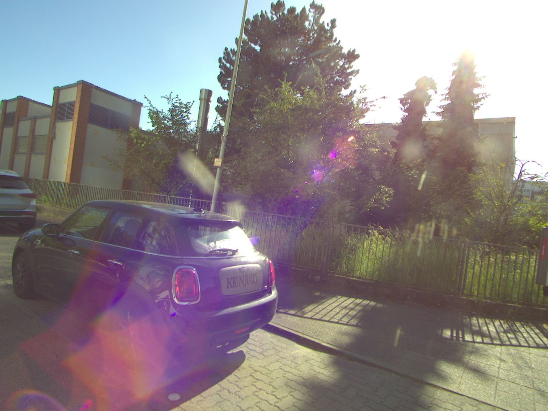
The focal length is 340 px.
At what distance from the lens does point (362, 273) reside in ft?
23.3

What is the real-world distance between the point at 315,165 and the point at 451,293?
6.22m

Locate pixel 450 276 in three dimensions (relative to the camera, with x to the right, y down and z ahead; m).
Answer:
(3.39, 1.32, 6.45)

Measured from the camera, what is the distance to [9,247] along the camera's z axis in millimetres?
7447

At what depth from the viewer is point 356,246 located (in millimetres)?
8343

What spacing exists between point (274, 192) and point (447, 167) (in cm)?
1063

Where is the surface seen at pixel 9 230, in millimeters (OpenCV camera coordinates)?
(-7467, 684, 9535)

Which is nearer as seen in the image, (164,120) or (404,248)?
(404,248)

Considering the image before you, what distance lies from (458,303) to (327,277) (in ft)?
8.07

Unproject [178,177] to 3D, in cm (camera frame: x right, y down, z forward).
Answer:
(-413, -114, 1466)

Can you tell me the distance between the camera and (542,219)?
31.9 ft

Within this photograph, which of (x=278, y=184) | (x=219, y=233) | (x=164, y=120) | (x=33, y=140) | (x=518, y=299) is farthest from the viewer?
(x=33, y=140)

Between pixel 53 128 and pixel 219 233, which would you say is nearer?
pixel 219 233

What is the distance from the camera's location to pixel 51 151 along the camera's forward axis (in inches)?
720

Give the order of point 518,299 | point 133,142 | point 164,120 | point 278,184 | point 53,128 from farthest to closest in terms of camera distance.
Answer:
point 53,128, point 133,142, point 164,120, point 278,184, point 518,299

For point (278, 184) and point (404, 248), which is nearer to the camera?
point (404, 248)

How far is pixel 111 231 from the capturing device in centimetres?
369

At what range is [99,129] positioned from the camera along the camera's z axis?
17638 mm

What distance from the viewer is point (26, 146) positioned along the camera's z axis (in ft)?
67.9

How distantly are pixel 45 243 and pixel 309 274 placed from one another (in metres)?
4.65

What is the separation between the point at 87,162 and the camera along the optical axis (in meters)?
17.3

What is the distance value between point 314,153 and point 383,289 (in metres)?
4.64

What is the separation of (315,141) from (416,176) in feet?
22.6
